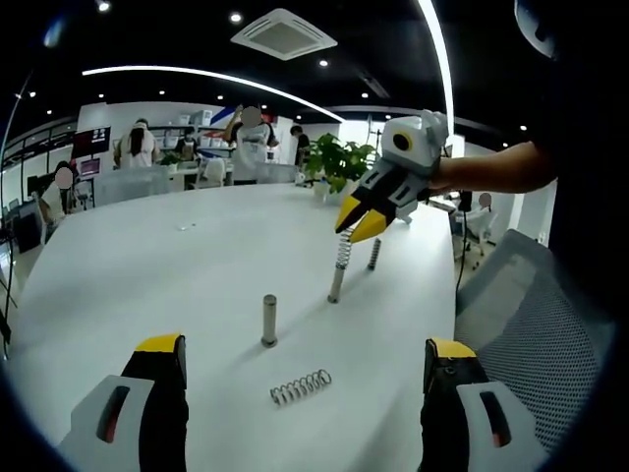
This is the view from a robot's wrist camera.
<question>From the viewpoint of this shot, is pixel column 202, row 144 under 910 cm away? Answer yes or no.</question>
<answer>Yes.</answer>
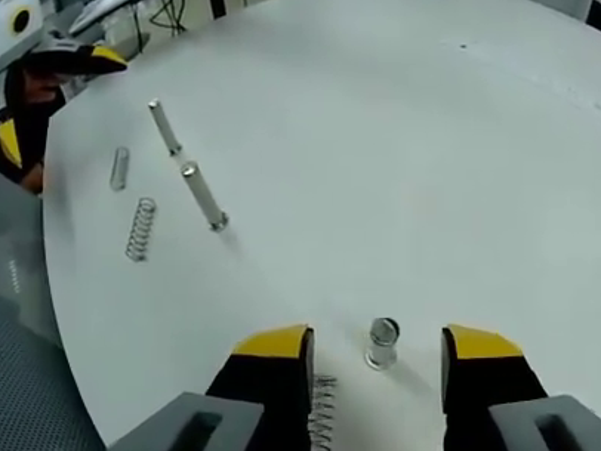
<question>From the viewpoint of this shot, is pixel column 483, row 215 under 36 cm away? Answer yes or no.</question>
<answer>Yes.</answer>
